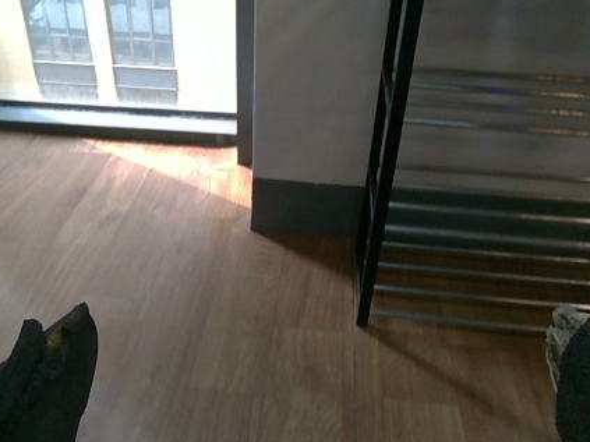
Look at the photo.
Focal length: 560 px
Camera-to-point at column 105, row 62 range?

134.1 cm

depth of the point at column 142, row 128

126.1 cm

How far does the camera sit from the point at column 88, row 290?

82.7 cm

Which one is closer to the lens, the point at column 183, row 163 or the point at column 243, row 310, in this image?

The point at column 243, row 310

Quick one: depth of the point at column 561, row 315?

10.6 cm

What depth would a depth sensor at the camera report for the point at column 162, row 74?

134.5 cm

